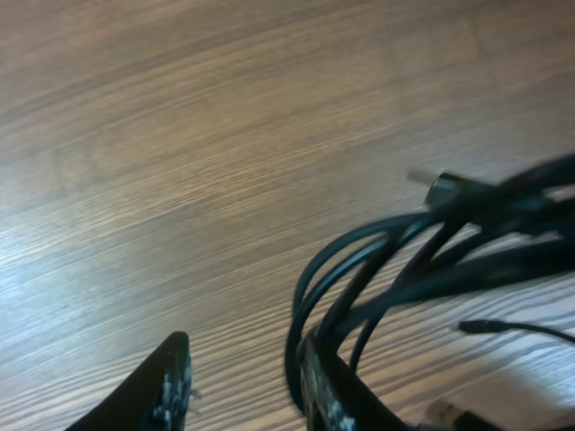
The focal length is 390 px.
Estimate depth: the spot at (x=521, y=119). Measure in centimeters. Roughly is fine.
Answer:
45 cm.
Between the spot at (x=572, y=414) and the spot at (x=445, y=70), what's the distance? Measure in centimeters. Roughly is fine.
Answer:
38 cm.
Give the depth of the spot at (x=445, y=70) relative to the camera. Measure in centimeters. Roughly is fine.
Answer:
45 cm.
